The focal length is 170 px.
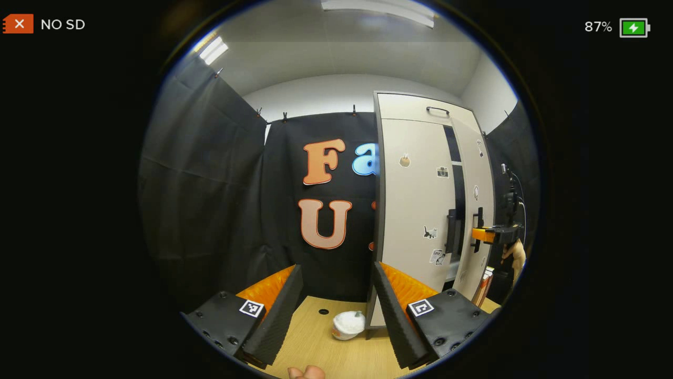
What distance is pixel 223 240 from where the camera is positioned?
827mm

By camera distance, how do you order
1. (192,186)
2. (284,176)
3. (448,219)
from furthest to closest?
(284,176) → (192,186) → (448,219)

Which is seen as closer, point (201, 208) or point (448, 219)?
point (448, 219)

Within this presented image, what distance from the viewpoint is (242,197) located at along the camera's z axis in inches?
42.85

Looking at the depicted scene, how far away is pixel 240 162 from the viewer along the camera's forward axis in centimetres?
105.5

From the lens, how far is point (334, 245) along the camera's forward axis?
1.054 m

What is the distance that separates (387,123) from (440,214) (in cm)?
39.2

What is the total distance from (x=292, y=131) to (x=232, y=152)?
0.536m

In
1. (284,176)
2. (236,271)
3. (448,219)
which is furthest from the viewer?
(284,176)

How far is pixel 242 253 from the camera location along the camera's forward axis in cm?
96.7

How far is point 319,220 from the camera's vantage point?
43.32 inches

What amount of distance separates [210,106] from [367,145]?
105.5 cm

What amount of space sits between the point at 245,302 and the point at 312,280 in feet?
3.809

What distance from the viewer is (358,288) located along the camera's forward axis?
37.93 inches

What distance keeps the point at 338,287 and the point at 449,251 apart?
85.5 cm

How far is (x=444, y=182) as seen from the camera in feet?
1.526

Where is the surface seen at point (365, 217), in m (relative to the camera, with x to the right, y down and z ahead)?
(0.192, 0.187, 1.036)

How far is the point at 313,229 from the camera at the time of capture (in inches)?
43.44

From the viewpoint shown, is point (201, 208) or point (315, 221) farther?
point (315, 221)

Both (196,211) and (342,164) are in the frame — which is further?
(342,164)

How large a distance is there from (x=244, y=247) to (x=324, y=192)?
28.87 inches

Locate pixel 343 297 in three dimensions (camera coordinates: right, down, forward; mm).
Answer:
(62, 850, 964)

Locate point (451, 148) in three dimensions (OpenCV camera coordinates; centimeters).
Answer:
(41.7, -17.6, 47.6)
